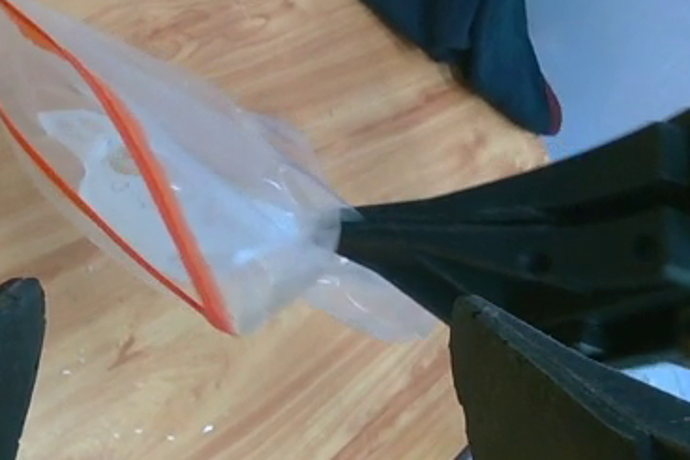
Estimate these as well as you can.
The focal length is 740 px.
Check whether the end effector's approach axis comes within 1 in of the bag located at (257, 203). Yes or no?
No
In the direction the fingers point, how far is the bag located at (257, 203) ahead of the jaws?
Approx. 0.077 m
